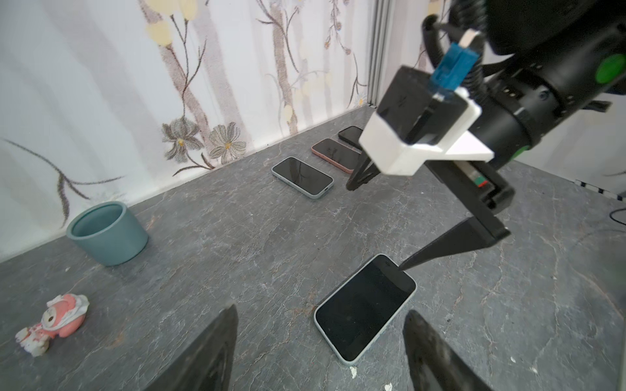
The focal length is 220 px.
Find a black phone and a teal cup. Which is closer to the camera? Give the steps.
Black phone: at (349, 135), depth ≈ 64.3 cm
Teal cup: at (105, 230), depth ≈ 32.5 cm
Depths: 32.5 < 64.3
Answer: teal cup
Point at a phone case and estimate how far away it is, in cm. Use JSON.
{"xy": [346, 363], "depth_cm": 25.7}
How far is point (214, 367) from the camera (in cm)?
7.8
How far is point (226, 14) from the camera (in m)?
0.476
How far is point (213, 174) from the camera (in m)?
0.543
